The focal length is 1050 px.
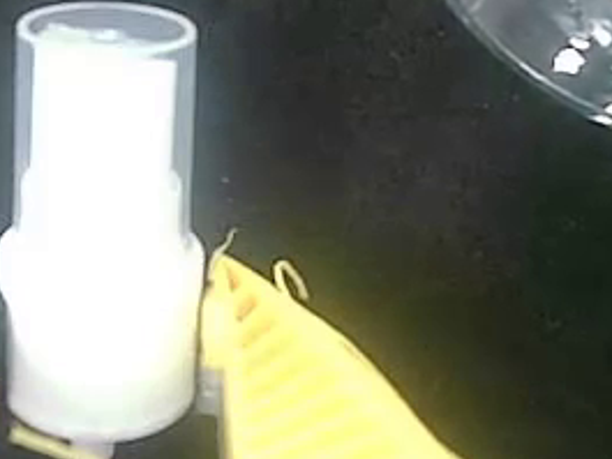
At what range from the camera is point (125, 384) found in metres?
0.12

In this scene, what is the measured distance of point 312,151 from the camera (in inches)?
5.72

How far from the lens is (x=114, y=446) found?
131 millimetres

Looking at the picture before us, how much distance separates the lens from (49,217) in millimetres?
113

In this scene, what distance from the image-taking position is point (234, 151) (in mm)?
144

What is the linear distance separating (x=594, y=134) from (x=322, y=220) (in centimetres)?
3.8

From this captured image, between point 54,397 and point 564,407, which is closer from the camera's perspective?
point 54,397

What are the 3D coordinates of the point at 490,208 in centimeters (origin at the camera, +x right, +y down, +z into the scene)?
(2.5, -0.3, 14.8)

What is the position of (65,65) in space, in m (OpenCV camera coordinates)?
(-0.025, -0.017, 0.109)

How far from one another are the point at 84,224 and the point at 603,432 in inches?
3.09

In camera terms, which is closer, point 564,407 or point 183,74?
point 183,74

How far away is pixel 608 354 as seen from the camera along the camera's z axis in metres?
0.15

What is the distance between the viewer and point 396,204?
14.7 centimetres

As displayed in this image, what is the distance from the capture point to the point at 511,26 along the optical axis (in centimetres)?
13.4

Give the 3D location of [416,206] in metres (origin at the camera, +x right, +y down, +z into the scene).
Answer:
(0.015, -0.003, 0.147)

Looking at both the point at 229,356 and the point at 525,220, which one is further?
the point at 525,220

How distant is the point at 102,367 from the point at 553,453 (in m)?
0.07

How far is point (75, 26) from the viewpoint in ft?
0.38

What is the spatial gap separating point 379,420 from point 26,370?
4.1 centimetres

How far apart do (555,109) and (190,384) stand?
2.47 inches
